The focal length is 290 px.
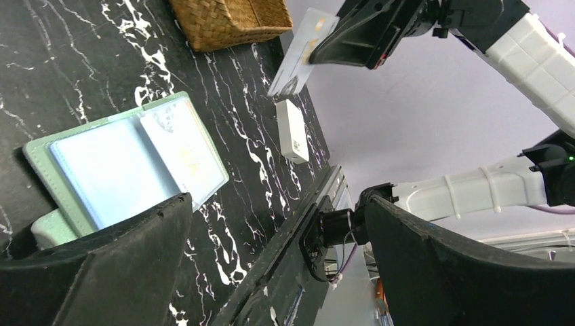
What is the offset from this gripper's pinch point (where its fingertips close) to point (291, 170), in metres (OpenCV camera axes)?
(0.019, -0.010, 0.366)

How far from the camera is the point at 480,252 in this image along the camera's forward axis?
73 mm

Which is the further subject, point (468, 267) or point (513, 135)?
point (513, 135)

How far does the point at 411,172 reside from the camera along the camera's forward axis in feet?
2.47

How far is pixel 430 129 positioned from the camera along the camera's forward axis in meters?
0.70

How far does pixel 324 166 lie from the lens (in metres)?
0.70

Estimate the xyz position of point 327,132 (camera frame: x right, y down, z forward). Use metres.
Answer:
(0.121, -0.088, 0.780)

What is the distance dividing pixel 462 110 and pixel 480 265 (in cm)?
71.9

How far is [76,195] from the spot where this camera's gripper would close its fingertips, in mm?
126

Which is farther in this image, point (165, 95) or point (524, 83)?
point (524, 83)

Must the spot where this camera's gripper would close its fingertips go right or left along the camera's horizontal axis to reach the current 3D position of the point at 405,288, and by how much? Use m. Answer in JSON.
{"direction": "right", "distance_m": 0.045}

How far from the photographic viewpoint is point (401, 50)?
65.5 centimetres

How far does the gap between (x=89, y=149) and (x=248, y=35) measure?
25.2 centimetres

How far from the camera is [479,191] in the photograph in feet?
1.38

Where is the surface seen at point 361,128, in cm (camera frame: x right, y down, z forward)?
(20.2, -9.5, 75.1)

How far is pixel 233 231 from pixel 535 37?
0.40 m

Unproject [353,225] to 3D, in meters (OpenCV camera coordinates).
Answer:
(0.122, 0.101, 0.503)

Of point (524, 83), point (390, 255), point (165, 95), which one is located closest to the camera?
point (390, 255)

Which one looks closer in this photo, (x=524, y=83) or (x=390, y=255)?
(x=390, y=255)

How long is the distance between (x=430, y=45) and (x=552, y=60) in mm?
337

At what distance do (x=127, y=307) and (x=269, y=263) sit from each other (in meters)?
0.30

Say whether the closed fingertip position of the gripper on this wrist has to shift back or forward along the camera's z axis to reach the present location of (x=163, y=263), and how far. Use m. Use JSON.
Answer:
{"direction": "back", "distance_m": 0.035}

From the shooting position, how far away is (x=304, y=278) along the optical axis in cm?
45.2

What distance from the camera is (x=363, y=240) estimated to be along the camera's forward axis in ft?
1.63

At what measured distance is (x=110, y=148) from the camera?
203 millimetres

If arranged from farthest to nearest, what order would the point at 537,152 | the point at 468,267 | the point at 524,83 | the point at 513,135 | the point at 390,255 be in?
the point at 513,135 → the point at 537,152 → the point at 524,83 → the point at 390,255 → the point at 468,267

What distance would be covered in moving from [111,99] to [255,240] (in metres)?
0.22
